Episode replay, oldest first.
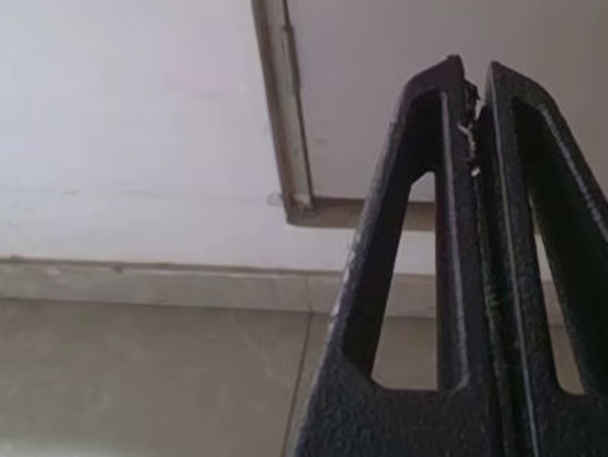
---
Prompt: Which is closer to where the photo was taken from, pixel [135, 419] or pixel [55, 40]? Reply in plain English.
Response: Should be pixel [55, 40].

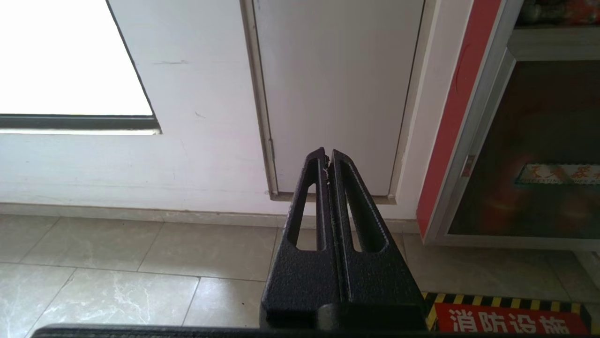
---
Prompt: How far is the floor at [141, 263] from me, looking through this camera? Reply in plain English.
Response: The depth is 1.42 meters.

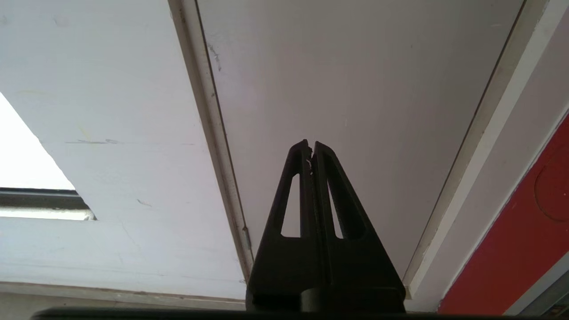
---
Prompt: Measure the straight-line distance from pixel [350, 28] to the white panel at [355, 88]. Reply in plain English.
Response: The distance is about 0.11 meters.

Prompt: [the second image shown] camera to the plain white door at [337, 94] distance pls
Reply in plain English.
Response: The camera is 1.10 meters from the plain white door at [337, 94].

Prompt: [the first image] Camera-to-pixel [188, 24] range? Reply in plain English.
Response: The camera is 1.22 meters from pixel [188, 24].

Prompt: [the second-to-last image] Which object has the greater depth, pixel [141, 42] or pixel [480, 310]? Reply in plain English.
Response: That would be pixel [480, 310].

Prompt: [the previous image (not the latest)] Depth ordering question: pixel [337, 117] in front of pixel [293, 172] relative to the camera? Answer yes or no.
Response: Yes.

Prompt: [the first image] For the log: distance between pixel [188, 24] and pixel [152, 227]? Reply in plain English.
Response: The distance is about 0.38 meters.

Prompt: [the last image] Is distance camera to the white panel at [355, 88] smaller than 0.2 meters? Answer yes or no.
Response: No.

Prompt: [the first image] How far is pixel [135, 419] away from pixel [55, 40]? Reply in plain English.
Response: 0.55 meters or so.

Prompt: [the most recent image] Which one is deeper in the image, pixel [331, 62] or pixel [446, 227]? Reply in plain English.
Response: Pixel [446, 227] is further away.

